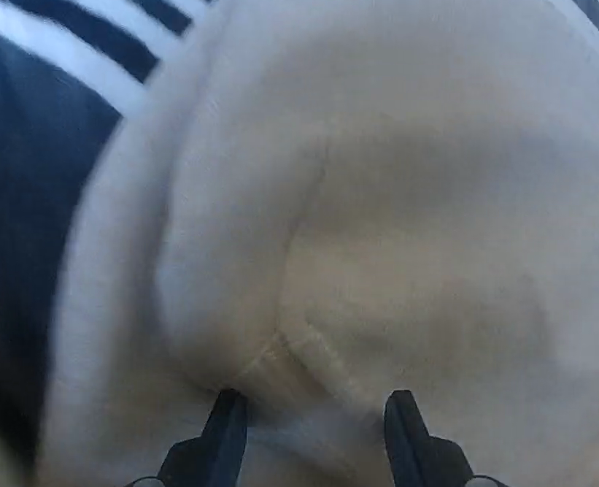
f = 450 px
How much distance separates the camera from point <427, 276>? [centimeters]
16

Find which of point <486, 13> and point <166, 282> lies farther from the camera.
point <486, 13>

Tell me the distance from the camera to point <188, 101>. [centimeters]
16

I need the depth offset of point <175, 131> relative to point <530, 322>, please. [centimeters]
-3

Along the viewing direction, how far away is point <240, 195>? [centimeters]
14

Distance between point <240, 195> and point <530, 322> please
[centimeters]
14

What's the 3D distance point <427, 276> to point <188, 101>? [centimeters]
11

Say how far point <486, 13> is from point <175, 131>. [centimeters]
19

